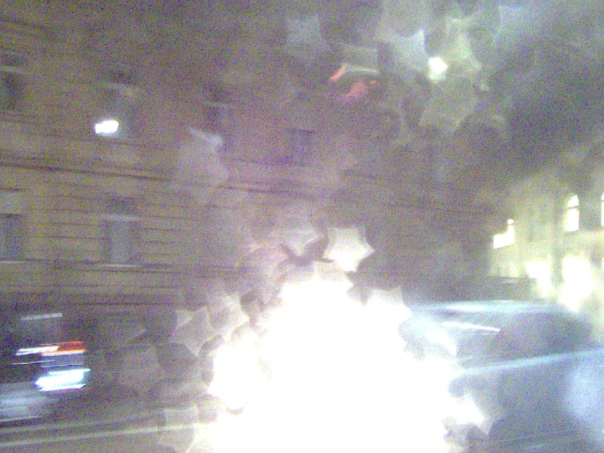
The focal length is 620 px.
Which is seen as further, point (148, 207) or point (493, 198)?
point (493, 198)

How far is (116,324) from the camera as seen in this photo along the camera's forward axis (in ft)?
49.3

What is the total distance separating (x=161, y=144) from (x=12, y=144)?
13.8 ft

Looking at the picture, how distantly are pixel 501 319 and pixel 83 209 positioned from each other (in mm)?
14909

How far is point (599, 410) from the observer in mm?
5892

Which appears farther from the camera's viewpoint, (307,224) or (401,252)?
(401,252)

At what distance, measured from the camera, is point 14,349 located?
727 cm

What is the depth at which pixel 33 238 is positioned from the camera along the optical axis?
17.4 metres

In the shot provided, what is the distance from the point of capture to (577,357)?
5.81 m

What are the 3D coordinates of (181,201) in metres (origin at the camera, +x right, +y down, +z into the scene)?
(-3.76, -0.73, 19.47)

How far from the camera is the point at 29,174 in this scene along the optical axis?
17542 mm

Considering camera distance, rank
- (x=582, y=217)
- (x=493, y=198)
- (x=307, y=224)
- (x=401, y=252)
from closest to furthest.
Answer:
(x=582, y=217) → (x=307, y=224) → (x=401, y=252) → (x=493, y=198)

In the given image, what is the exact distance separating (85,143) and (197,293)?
5419mm

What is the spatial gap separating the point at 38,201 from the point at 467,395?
50.9 ft

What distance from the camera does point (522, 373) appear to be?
17.7ft

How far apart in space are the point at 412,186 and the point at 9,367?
18934 mm

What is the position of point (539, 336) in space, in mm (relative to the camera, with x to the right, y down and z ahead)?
(2261, 1010, 5885)

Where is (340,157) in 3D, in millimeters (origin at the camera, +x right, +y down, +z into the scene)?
(1396, -2368, 22913)

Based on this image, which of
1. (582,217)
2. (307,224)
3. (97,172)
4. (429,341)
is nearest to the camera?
(429,341)

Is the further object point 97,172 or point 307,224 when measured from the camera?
point 307,224

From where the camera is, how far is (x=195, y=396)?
842 cm

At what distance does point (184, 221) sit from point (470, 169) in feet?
40.8

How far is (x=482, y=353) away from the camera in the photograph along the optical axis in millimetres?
5306
